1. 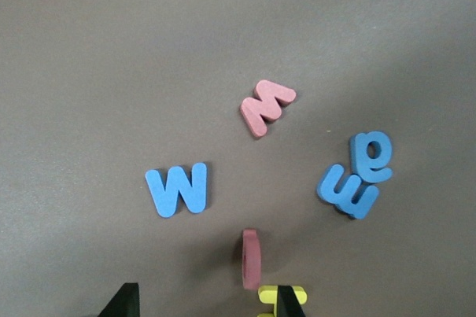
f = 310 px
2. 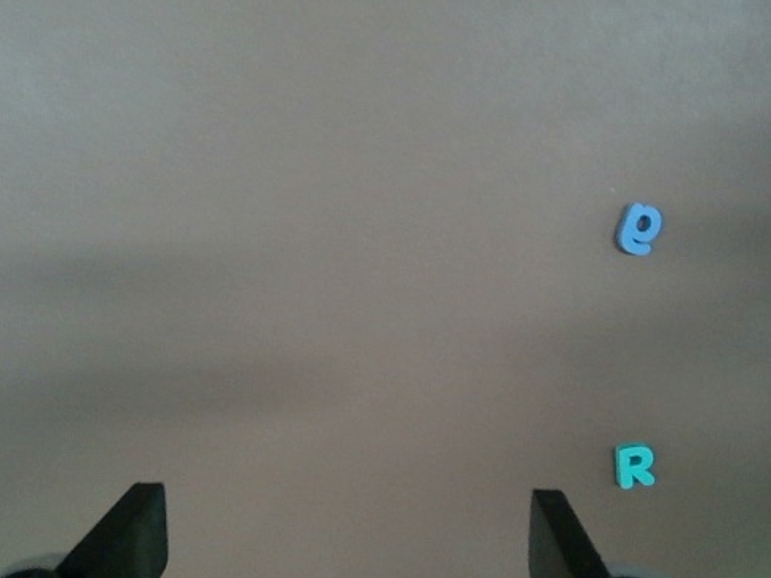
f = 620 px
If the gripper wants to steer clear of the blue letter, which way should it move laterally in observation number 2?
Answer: left
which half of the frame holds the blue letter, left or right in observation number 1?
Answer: left
